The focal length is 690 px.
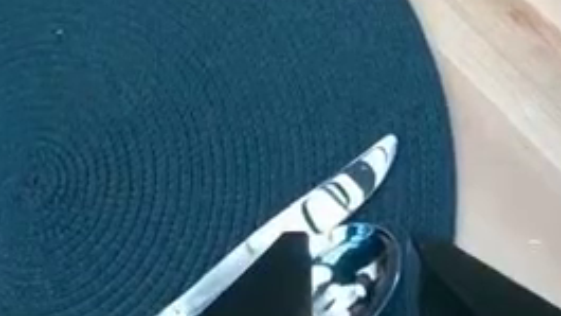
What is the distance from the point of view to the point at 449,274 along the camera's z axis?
0.087m

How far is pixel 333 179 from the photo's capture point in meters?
0.298

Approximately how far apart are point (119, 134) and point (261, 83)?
0.230ft

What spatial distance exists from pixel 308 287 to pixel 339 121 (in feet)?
0.716

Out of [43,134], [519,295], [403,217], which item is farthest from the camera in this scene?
[43,134]

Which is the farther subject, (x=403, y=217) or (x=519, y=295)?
(x=403, y=217)

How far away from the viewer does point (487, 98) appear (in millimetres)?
297

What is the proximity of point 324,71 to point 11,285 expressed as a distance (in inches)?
6.77

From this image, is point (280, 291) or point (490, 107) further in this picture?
point (490, 107)

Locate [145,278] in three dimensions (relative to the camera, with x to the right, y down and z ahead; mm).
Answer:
(-59, 53, 305)

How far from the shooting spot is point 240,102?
1.030 feet

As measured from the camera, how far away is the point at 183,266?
303mm

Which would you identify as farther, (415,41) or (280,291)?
(415,41)

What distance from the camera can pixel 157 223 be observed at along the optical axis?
12.15 inches

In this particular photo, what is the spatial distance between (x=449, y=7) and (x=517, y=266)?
11.8cm

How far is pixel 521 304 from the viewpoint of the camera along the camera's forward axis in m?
0.078

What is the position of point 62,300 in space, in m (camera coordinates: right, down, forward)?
(-0.097, 0.063, 0.309)

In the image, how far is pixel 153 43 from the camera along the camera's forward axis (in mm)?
328

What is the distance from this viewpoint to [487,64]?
0.300m

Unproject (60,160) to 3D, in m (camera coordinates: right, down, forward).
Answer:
(-0.102, 0.001, 0.323)

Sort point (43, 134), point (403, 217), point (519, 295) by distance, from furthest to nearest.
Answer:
1. point (43, 134)
2. point (403, 217)
3. point (519, 295)

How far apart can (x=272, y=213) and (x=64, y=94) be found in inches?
4.60

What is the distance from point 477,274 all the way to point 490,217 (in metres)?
0.209
